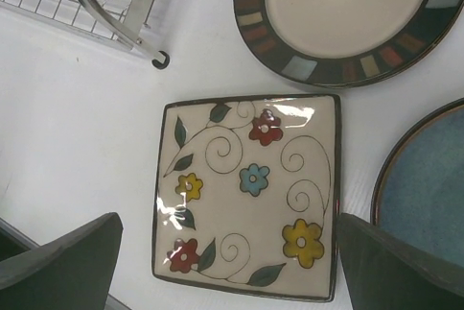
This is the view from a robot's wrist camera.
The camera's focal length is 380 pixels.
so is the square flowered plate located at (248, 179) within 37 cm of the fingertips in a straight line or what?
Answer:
yes
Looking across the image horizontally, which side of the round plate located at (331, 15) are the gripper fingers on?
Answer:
left
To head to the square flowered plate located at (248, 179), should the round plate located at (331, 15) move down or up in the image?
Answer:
down
